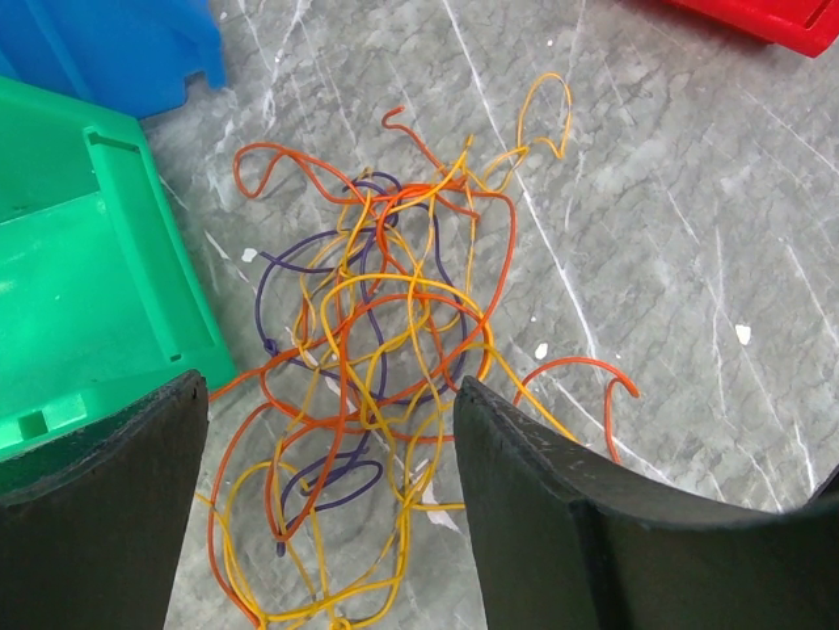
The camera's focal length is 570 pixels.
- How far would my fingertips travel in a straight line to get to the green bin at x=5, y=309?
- 0.170 metres in a straight line.
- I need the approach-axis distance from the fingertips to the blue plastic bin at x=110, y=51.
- 0.131 metres in the pointing direction.
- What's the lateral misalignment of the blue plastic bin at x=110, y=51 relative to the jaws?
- Something like 0.087 metres to the left.
